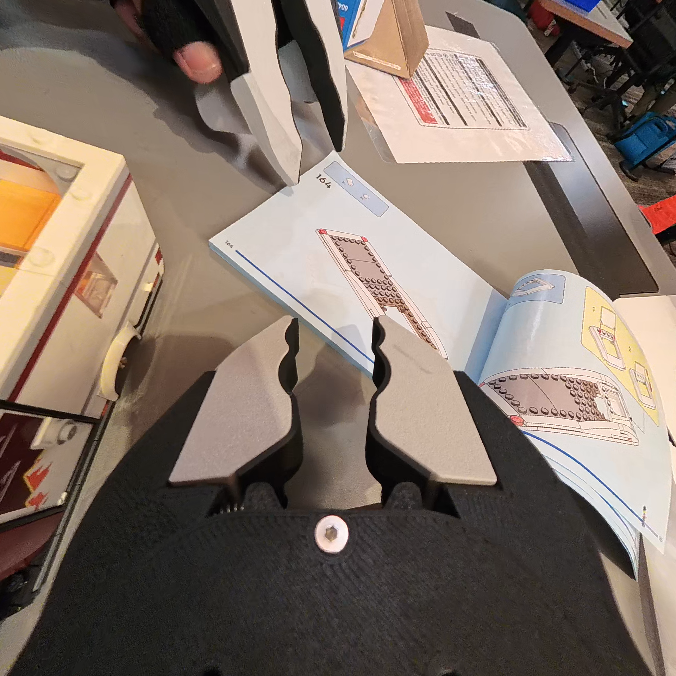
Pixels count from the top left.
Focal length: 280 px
A string stretched from the surface at (565, 430) to the surface at (88, 378) would measure 8.2 inches.
The surface at (79, 612) lies at roughly 1.7 inches from the camera.
Comparing how far the surface at (91, 478) and the surface at (665, 86) are from the camera, the nearer is the surface at (91, 478).
Of the surface at (565, 430) and the surface at (200, 568), nearest the camera position is the surface at (200, 568).
Looking at the surface at (88, 378) and the surface at (156, 288), the one further back is the surface at (156, 288).
Between the surface at (156, 288) and the surface at (91, 478), the distance is 3.5 inches.
